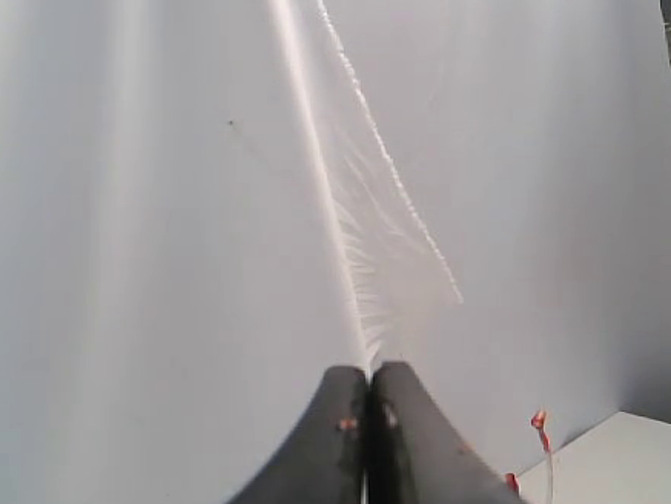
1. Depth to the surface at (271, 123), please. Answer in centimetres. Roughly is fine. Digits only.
67
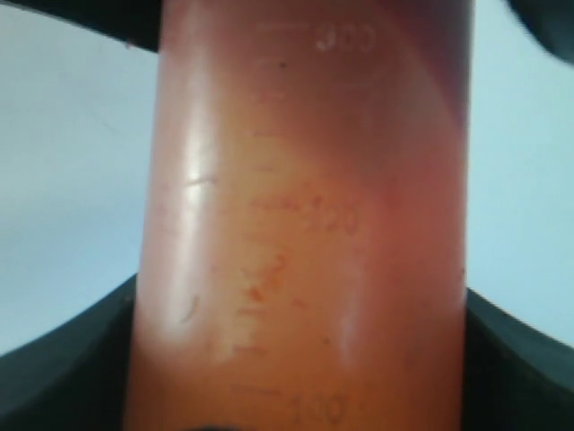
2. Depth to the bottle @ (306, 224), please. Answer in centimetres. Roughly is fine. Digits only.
7
